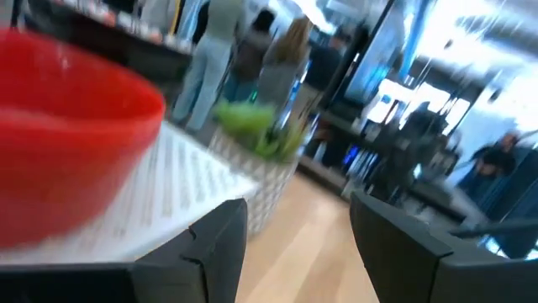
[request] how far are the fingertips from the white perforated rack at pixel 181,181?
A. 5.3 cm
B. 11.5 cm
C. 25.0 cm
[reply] B.
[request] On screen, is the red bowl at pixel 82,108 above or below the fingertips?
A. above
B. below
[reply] A.
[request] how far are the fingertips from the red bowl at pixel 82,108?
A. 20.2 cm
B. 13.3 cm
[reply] B.
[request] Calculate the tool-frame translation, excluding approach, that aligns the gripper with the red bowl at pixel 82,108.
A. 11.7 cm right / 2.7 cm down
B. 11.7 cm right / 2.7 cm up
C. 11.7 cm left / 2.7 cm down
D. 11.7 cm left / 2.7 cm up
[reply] D.
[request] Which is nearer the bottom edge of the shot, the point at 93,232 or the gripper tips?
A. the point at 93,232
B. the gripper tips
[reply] A.
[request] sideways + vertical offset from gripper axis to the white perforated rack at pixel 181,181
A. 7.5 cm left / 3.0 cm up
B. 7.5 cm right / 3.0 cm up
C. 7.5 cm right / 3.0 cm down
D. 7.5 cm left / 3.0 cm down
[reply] D.
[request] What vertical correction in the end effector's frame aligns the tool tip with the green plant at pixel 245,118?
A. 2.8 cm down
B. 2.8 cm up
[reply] A.
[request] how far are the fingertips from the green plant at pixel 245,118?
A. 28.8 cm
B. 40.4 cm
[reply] A.
